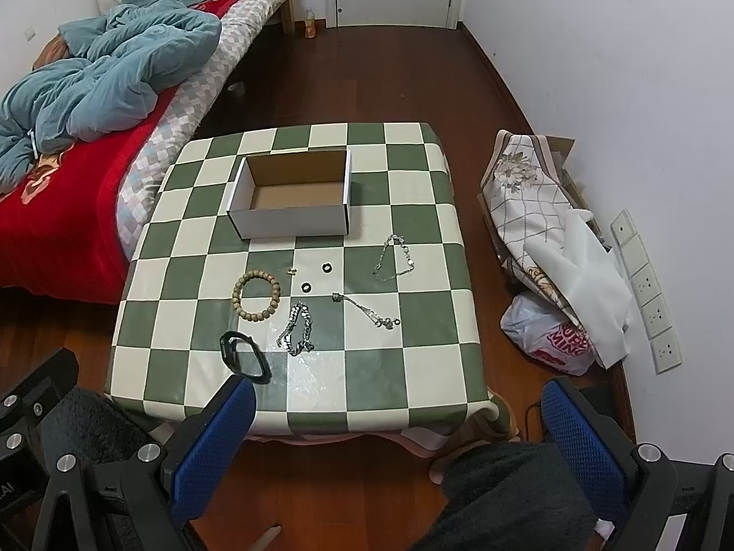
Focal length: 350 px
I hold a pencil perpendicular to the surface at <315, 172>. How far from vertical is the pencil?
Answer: 86°
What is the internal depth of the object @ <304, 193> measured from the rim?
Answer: 6.7 centimetres
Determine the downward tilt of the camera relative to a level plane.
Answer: 60°
